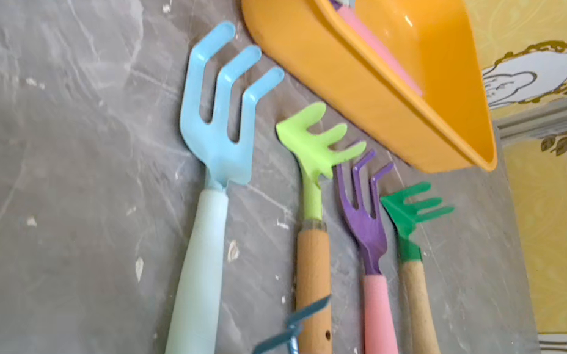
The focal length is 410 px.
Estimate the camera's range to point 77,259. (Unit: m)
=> about 0.175 m
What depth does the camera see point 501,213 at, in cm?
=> about 76.9 cm
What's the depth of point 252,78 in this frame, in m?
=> about 0.323 m
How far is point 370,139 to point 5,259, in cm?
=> about 37.1 cm
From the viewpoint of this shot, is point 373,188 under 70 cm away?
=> yes
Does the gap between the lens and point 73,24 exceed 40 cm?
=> no
